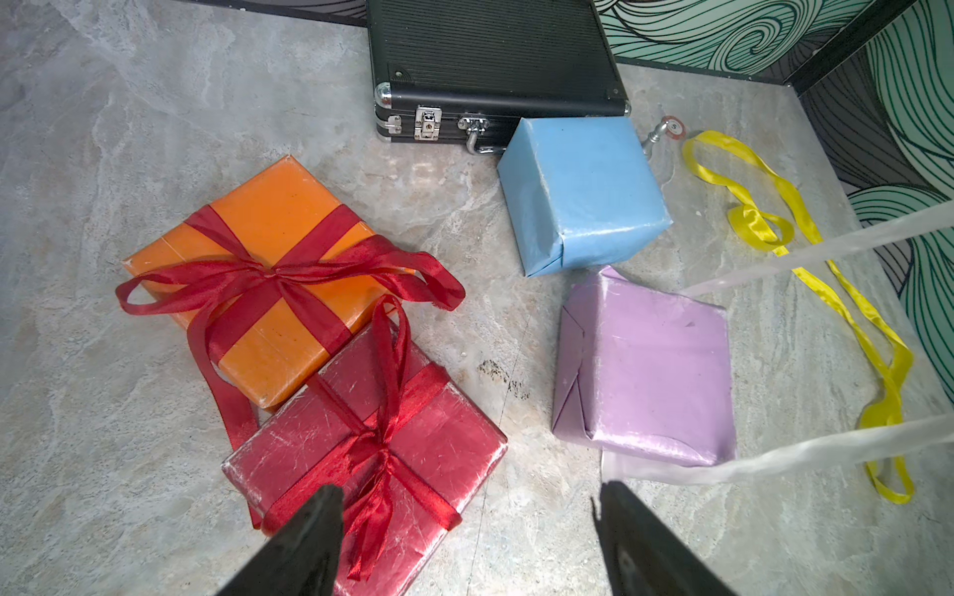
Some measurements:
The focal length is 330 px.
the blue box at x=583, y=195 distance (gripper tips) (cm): 28.7
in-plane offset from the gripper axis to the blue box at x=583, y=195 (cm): right by 10.7, up by 3.1
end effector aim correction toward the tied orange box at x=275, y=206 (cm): left by 14.7, up by 3.6
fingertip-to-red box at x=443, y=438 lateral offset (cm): left by 1.8
